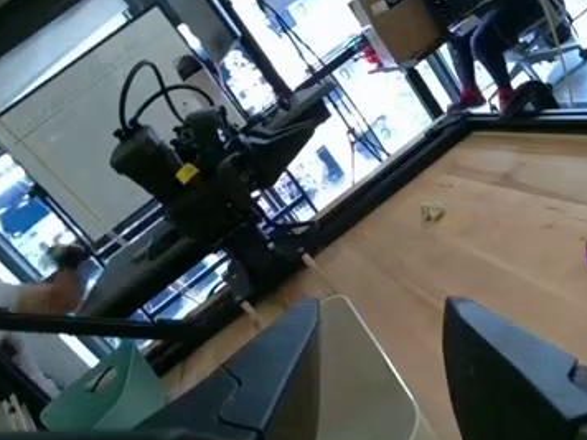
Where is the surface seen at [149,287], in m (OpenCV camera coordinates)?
(-0.315, 0.150, 1.208)

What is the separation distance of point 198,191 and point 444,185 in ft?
1.008

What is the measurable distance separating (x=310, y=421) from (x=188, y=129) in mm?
585

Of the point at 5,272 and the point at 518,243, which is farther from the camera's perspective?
the point at 5,272

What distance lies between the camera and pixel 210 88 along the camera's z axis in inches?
59.69

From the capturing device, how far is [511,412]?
0.071m

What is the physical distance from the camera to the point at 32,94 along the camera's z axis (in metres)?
3.397

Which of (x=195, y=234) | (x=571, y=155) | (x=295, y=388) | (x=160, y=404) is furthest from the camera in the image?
(x=195, y=234)

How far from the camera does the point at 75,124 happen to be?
3.444 metres

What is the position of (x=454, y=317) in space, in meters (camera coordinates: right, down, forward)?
(0.030, 0.018, 0.096)

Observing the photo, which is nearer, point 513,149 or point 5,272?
point 513,149

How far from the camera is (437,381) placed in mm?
375

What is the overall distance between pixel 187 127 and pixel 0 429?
18.31 inches

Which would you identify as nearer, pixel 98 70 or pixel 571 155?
pixel 571 155

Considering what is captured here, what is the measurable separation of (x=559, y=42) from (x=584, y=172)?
10.010 ft

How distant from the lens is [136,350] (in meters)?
0.654

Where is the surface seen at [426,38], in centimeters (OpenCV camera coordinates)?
(58.8, -79.9, 232.4)

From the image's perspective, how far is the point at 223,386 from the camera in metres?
0.068

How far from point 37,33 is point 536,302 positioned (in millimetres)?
3920

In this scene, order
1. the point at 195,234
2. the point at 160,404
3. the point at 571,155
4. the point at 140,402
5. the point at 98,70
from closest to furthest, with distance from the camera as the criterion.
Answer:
the point at 571,155
the point at 140,402
the point at 160,404
the point at 195,234
the point at 98,70

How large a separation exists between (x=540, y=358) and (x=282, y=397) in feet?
0.123

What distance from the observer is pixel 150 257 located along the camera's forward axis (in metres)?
1.274

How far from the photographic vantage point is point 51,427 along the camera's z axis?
67.5 centimetres
